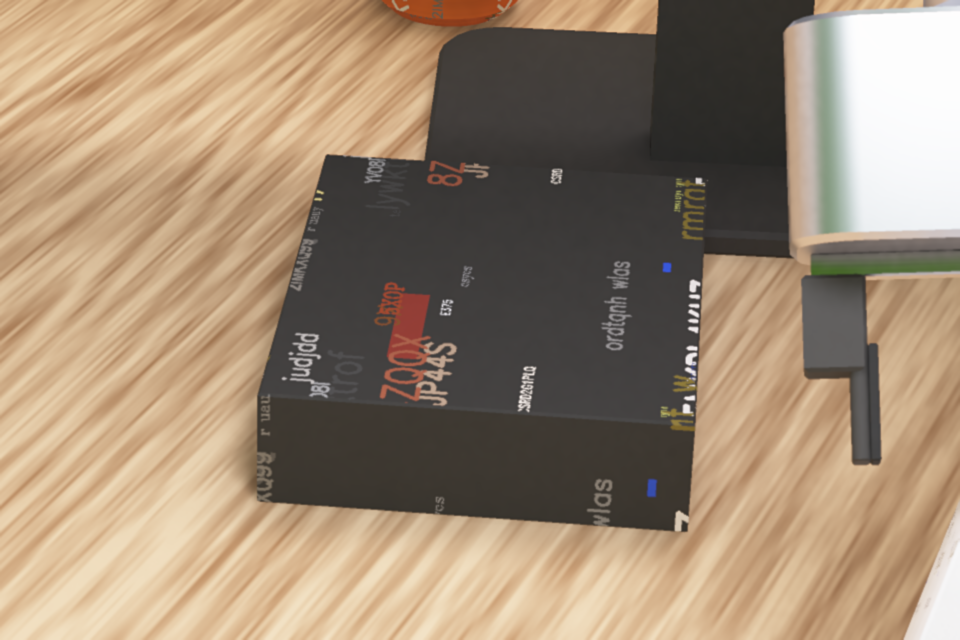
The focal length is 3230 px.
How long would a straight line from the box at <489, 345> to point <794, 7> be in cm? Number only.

22.0

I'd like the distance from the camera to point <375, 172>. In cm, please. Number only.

110.2

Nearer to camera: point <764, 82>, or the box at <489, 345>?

box at <489, 345>

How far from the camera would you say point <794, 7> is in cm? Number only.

115.0

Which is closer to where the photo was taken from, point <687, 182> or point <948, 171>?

point <948, 171>

